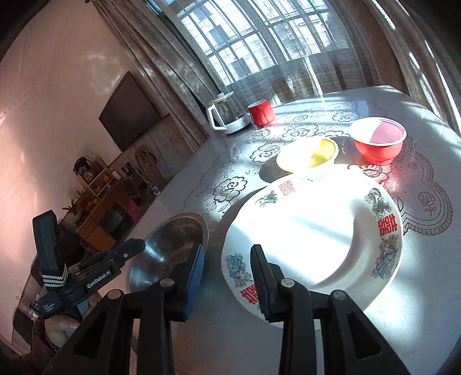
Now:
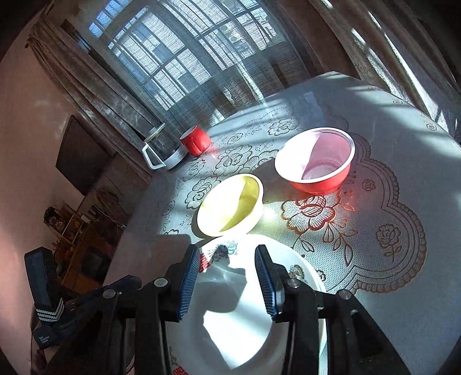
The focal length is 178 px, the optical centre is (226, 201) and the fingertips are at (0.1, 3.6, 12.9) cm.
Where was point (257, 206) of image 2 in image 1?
[329, 163]
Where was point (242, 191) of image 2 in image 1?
[315, 151]
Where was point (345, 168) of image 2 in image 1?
[400, 143]
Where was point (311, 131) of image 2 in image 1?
[374, 118]
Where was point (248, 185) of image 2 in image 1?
[322, 146]
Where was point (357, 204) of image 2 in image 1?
[405, 176]
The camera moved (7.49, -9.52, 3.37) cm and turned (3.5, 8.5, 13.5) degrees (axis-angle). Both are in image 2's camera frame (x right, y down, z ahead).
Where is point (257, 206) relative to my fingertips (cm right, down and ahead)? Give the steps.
In image 1: (329, 163)
Lens distortion: too large to triangulate
Estimated depth ≈ 23.3 cm
Right of the camera = (x − centre x) × depth / focal length = (257 − 226) × 23.3 / 178 = 4.1 cm
Down from the camera = (y − centre y) × depth / focal length = (206 − 201) × 23.3 / 178 = 0.7 cm
From the fingertips = (right, down, depth) − fingertips = (4.1, 0.7, 23.3) − (0.1, 3.6, 12.9) = (4.0, -2.9, 10.4) cm
Would closing now pinch that exact spot? no
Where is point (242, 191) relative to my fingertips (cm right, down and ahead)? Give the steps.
In image 1: (315, 151)
Lens distortion: too large to triangulate
Estimated depth ≈ 30.6 cm
Right of the camera = (x − centre x) × depth / focal length = (242 − 226) × 30.6 / 178 = 2.8 cm
Down from the camera = (y − centre y) × depth / focal length = (191 − 201) × 30.6 / 178 = -1.7 cm
From the fingertips = (right, down, depth) − fingertips = (2.8, -1.7, 30.6) − (0.1, 3.6, 12.9) = (2.7, -5.3, 17.7) cm
Would closing now pinch that exact spot? no
